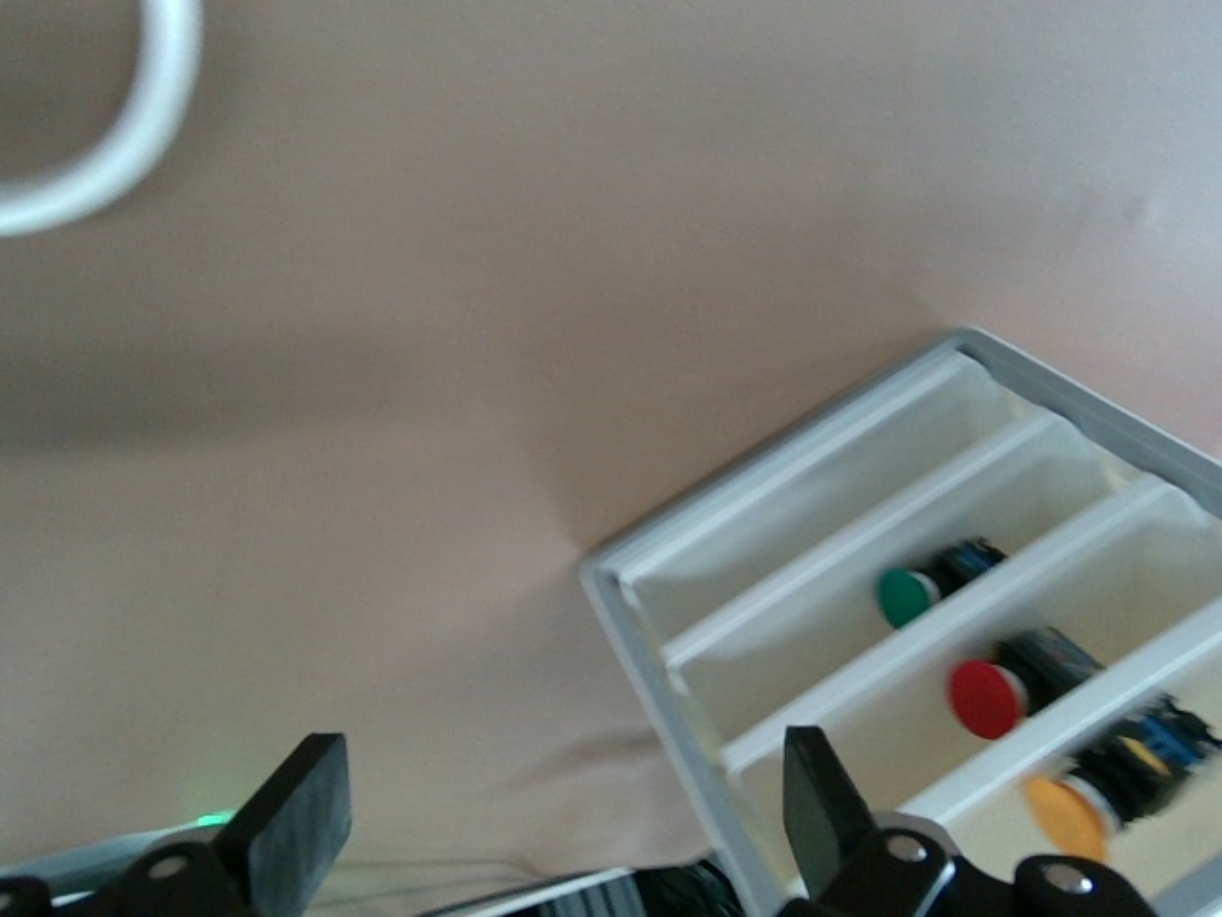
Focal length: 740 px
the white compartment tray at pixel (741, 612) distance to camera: 39.3 cm.
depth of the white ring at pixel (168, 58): 23.2 cm.
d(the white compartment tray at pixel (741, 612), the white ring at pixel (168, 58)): 33.4 cm.
